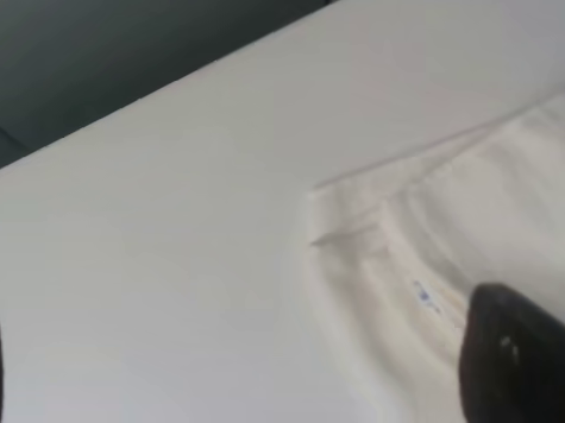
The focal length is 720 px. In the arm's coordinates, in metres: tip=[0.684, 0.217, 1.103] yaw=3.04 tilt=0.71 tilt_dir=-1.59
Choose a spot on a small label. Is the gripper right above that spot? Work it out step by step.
Small label: at (424, 298)
Spot straight below the gripper: (251, 353)
Gap right in the picture ≈ 0.107 m
Gap up in the picture ≈ 0.031 m
Picture right, in the arm's axes = (cos(yaw), sin(yaw)) = (cos(3.04), sin(3.04)) = (-0.995, 0.101)
Picture up, in the arm's axes = (-sin(yaw), cos(yaw)) = (-0.101, -0.995)
Move = gap right * picture right + gap up * picture up = 0.107 * (-0.995, 0.101) + 0.031 * (-0.101, -0.995) = (-0.110, -0.020) m
Goal = tip + move = (0.684, 0.217) + (-0.110, -0.020) = (0.574, 0.197) m
Distance to move = sqrt((-0.110)^2 + (-0.020)^2) = 0.112 m
Lined up (within 0.02 m)? 0.112 >= 0.02, so no
